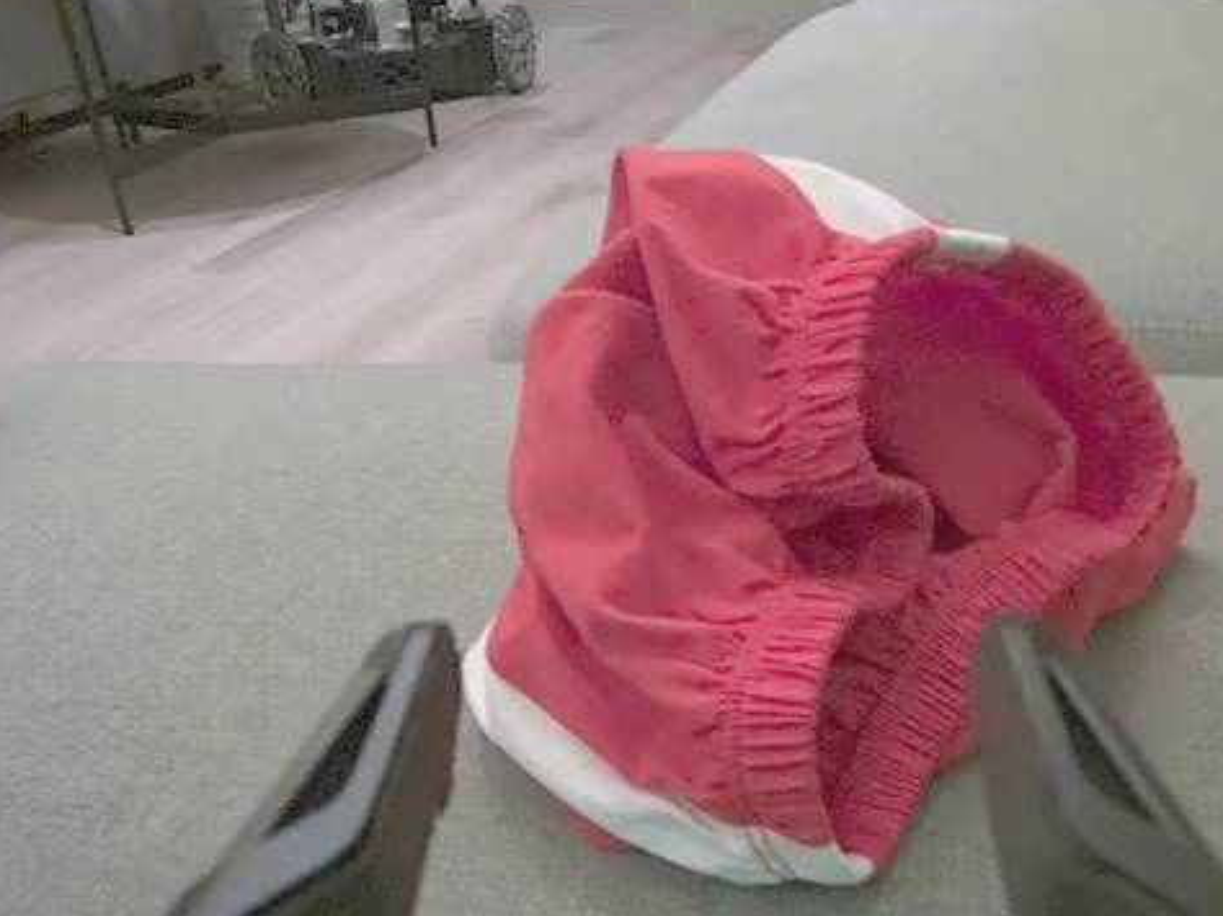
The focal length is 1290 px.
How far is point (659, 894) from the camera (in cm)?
25.9
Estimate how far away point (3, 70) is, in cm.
248.6
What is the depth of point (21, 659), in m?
0.354
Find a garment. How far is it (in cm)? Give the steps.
Pixel: (847, 460)
Edges: (686, 865), (937, 227)
Span in the image = √((937 − 686)² + (865 − 227)²) = 686 px
Real span ≈ 13.5 cm
Distance from the camera = focal length × real span / span in the image = 1290 × 13.5 / 686 = 25.4 cm
